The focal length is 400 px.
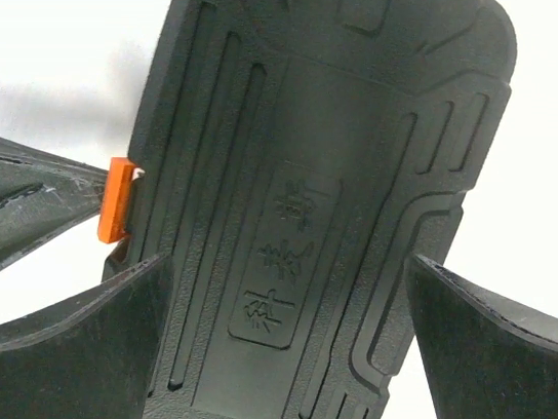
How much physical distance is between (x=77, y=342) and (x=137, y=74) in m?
0.203

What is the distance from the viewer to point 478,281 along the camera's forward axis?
246mm

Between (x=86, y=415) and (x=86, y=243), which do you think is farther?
(x=86, y=243)

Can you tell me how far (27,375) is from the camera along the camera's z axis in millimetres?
63

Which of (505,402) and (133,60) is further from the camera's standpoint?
(133,60)

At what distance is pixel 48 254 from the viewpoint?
242mm

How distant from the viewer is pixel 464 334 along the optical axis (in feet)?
0.292

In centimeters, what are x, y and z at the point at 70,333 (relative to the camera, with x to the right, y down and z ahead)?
(-4.3, 2.5, 7.6)

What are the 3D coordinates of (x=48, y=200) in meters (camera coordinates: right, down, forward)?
(-0.116, -0.004, 0.187)

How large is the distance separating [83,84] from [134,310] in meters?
0.194

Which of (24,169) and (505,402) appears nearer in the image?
(505,402)

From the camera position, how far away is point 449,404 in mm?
97

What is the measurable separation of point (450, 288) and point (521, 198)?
18.4 cm

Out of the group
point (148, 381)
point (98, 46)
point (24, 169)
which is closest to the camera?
point (148, 381)

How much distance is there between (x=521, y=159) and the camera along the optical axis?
23.4 centimetres

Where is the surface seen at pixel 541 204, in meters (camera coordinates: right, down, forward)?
(0.174, -0.003, 0.238)

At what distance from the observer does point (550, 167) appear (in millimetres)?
234

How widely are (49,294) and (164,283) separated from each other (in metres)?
0.162

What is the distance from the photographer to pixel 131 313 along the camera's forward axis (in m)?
0.105

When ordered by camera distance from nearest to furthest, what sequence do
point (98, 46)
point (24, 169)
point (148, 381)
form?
point (148, 381), point (24, 169), point (98, 46)

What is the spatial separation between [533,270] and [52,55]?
34.9 centimetres

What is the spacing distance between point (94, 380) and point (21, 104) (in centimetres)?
23.0

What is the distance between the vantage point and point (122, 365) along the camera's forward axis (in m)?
0.098
